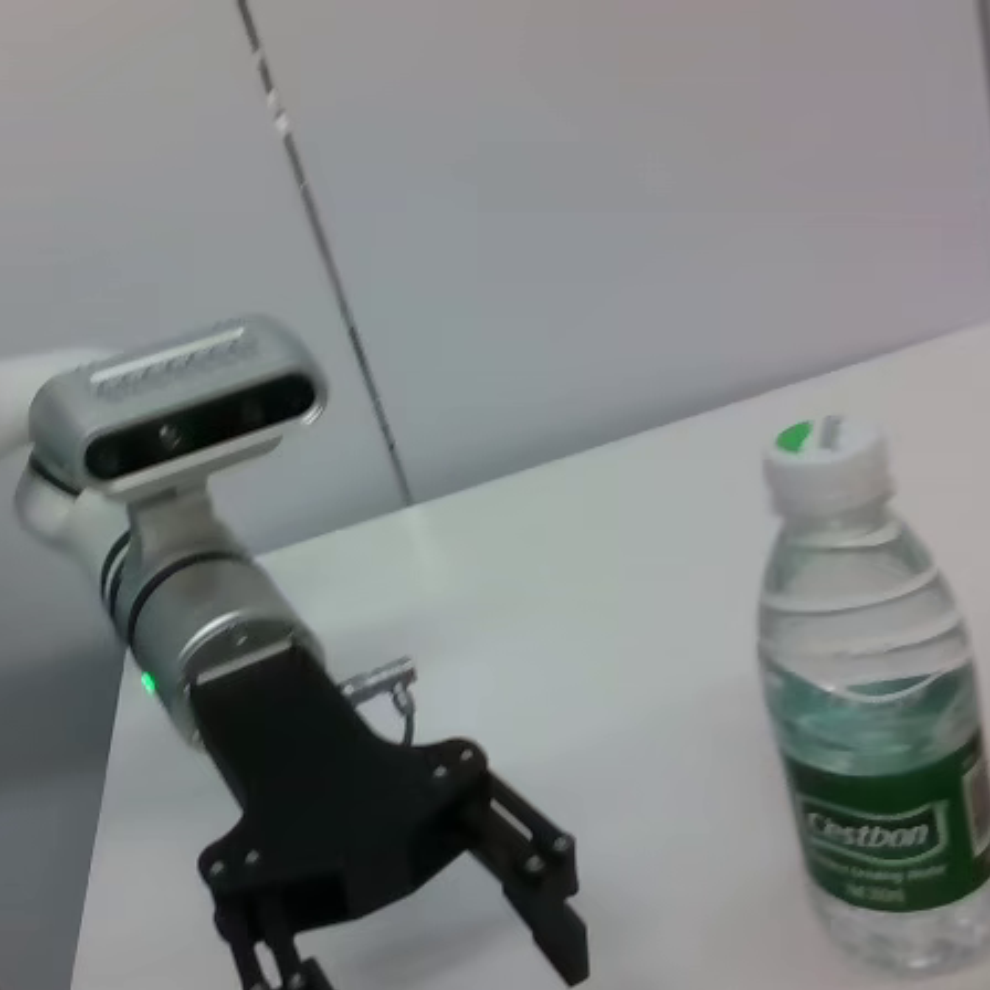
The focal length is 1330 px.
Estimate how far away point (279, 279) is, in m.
0.803
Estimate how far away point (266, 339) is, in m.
0.446
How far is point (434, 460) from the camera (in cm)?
86.1
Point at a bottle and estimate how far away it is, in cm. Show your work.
Position in the image: (867, 730)
Edges: (812, 419), (934, 972)
Span in the image = sqrt((934 - 812)**2 + (972 - 419)**2) = 566 px
Physical span ~ 17.9 cm
Depth = focal length * physical span / span in the image = 1330 * 17.9 / 566 = 42.1 cm
